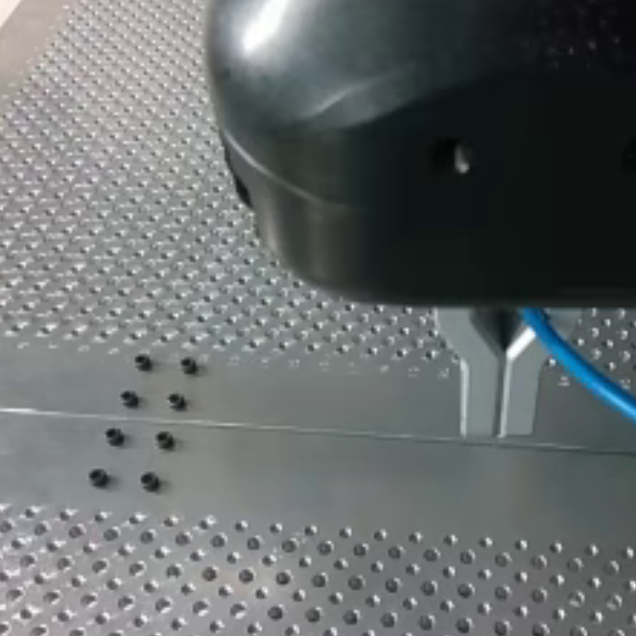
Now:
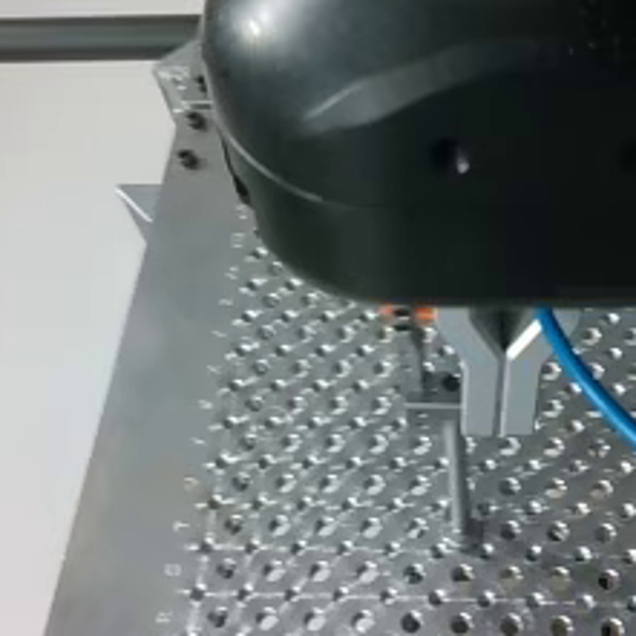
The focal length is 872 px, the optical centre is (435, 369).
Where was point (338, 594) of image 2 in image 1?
out of view
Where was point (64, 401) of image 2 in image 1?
out of view
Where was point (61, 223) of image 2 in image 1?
out of view
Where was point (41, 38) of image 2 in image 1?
out of view
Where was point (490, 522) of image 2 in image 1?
out of view
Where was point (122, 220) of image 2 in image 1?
out of view
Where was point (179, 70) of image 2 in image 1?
out of view
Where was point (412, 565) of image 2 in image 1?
out of view
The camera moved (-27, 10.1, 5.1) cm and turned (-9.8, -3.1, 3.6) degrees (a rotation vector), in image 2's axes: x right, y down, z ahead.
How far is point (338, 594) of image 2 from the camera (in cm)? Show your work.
Match in image 1: out of view, so can't triangulate
Depth by eye ≈ 36.6 cm
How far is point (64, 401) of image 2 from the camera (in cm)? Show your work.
Match in image 1: out of view, so can't triangulate
Depth by eye ≈ 44.6 cm
